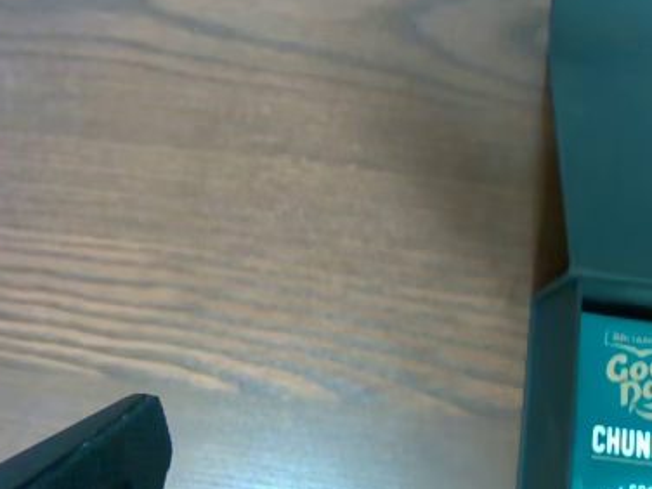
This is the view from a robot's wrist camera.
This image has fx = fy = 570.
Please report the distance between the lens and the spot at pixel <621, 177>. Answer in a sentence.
Judging by eye, the spot at pixel <621, 177> is 282 mm from the camera.
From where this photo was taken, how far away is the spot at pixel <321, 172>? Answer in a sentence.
The spot at pixel <321, 172> has a depth from the camera of 360 mm.
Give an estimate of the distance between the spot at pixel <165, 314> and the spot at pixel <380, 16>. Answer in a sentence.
The spot at pixel <165, 314> and the spot at pixel <380, 16> are 238 mm apart.
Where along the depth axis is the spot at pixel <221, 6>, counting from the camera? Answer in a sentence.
The z-distance from the camera to the spot at pixel <221, 6> is 397 mm.
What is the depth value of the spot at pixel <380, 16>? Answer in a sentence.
Relative to the camera, the spot at pixel <380, 16> sits at a depth of 380 mm.
